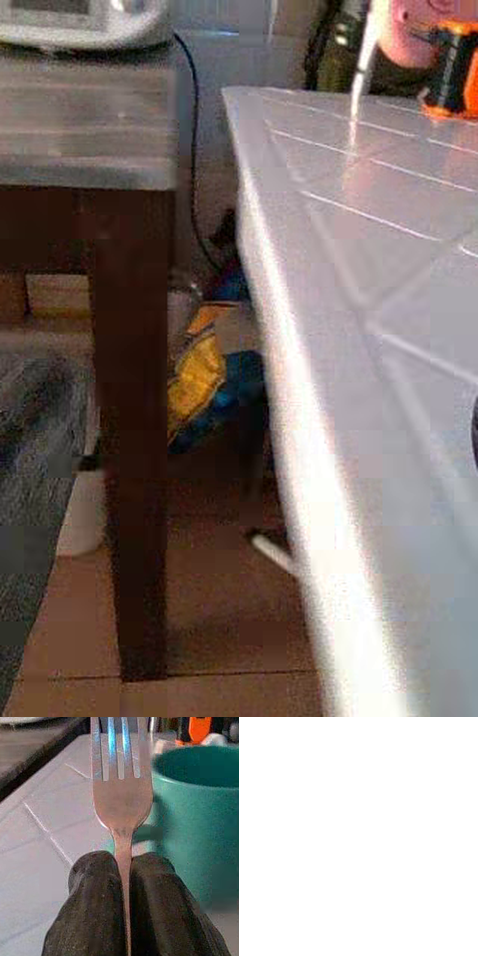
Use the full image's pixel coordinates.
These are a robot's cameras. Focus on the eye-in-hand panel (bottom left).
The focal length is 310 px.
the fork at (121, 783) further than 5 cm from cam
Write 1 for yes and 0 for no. 1
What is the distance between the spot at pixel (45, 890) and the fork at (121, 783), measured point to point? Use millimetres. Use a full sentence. Measured point to point, the spot at pixel (45, 890) and the fork at (121, 783) are 143 mm apart.
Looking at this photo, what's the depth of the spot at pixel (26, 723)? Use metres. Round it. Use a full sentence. Relative to the camera, the spot at pixel (26, 723) sits at a depth of 0.79 m.
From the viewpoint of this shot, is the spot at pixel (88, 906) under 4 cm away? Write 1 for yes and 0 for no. 0
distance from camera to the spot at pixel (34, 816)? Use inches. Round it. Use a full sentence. The camera is separated from the spot at pixel (34, 816) by 14 in.
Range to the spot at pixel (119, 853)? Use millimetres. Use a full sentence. The camera sees the spot at pixel (119, 853) at a depth of 106 mm.
